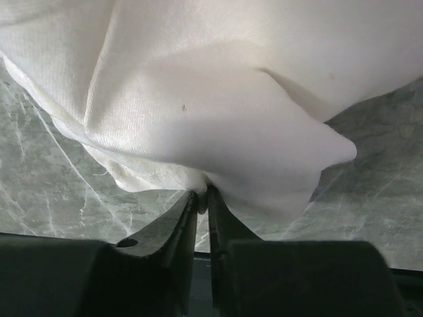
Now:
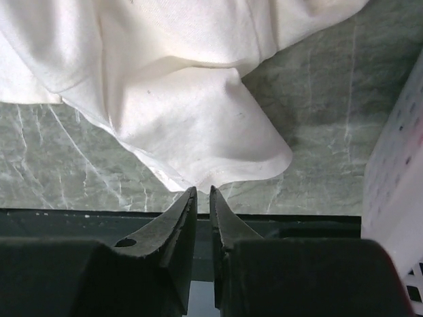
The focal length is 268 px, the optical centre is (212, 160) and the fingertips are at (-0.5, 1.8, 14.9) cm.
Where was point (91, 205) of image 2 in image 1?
[88, 236]
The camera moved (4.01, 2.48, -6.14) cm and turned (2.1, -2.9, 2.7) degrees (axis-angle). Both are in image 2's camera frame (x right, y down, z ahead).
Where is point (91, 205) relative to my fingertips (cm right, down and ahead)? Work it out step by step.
Match in image 1: (88, 236)
Lens distortion: small
Corrected for the turn = (88, 236) rotated by (-2.1, 2.9, -2.7) degrees = (107, 250)
Shift in y = 250 - 205 = 45 px
Pixels from centre = 250 - 160 = 90 px
Depth = (focal length * move down - pixels from centre * move ahead) / shift = (268 * 2.48 - 90 * (-6.14)) / 45 = (664.64 - (-552.6)) / 45 = 1217.24 / 45 = 27.0 cm
Right of the camera = (x - centre x) * depth / focal length = (91 - 212) * 27.0 / 268 = -12.2 cm
Down from the camera = (y - centre y) * depth / focal length = (205 - 160) * 27.0 / 268 = 4.5 cm
From the fingertips = (right, down, depth) - fingertips = (-12.2, 4.5, 27.0) - (-0.5, 1.8, 14.9) = (-11.7, 2.7, 12.1) cm
Between the fingers? no
